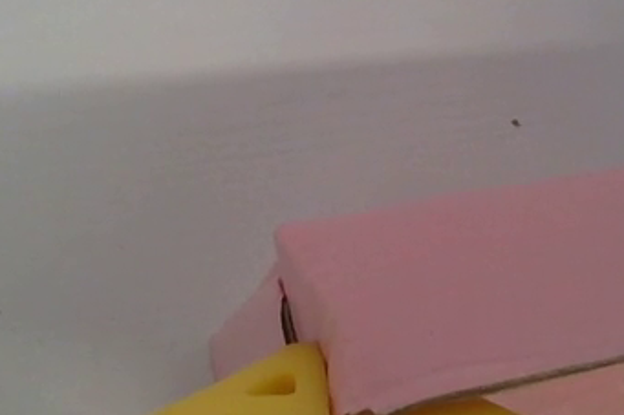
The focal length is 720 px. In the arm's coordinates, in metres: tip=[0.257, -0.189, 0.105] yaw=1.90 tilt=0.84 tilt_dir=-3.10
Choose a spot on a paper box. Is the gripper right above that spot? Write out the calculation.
Paper box: at (615, 255)
Going straight down, the gripper lands at: (231, 384)
Offset right in the picture: about 0.040 m
Offset up in the picture: about 0.019 m
Picture right, in the arm's axes = (cos(yaw), sin(yaw)) = (cos(1.90), sin(1.90)) = (-0.323, 0.946)
Picture up, in the arm's axes = (-sin(yaw), cos(yaw)) = (-0.946, -0.323)
Move = offset right * picture right + offset up * picture up = 0.040 * (-0.323, 0.946) + 0.019 * (-0.946, -0.323) = (-0.031, 0.032) m
Target = tip + move = (0.257, -0.189) + (-0.031, 0.032) = (0.226, -0.157) m
Length of the move = sqrt((-0.031)^2 + 0.032^2) = 0.045 m
Lined up (within 0.02 m)? 0.045 >= 0.02, so no
